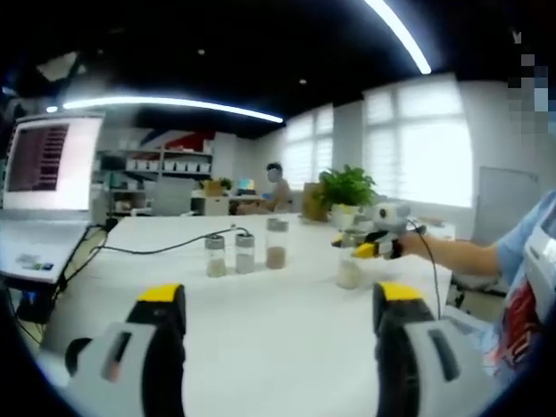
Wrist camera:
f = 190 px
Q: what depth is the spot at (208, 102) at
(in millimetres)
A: Somewhere near 3042 mm.
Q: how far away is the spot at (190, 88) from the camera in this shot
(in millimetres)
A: The depth is 2643 mm.
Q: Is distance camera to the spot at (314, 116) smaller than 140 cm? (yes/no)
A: No
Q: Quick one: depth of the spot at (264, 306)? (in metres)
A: Approximately 0.294 m.
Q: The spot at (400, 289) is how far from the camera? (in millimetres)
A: I'd say 78 mm.
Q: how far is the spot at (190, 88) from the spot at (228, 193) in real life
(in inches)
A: Around 84.8 in, point to point.
